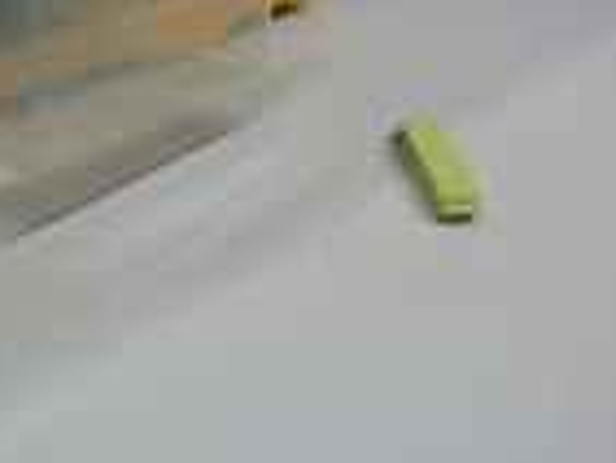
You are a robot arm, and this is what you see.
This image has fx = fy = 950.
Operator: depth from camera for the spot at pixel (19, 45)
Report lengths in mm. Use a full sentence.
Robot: The spot at pixel (19, 45) has a depth from the camera of 248 mm.
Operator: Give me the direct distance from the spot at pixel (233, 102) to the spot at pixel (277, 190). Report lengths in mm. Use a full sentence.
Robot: The distance of the spot at pixel (233, 102) from the spot at pixel (277, 190) is about 74 mm.
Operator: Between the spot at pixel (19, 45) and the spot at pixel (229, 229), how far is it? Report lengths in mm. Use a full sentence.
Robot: The segment joining the spot at pixel (229, 229) and the spot at pixel (19, 45) has a length of 88 mm.
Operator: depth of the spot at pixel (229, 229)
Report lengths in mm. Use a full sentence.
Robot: Looking through the camera, the spot at pixel (229, 229) is about 298 mm away.
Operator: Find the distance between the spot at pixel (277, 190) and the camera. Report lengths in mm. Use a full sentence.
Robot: Seen from the camera, the spot at pixel (277, 190) lies at a depth of 322 mm.
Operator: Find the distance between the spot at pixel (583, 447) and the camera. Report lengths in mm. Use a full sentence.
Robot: The depth of the spot at pixel (583, 447) is 227 mm.
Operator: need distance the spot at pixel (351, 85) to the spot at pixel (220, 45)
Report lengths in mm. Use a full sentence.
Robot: The spot at pixel (220, 45) lies at a distance from the spot at pixel (351, 85) of about 92 mm.
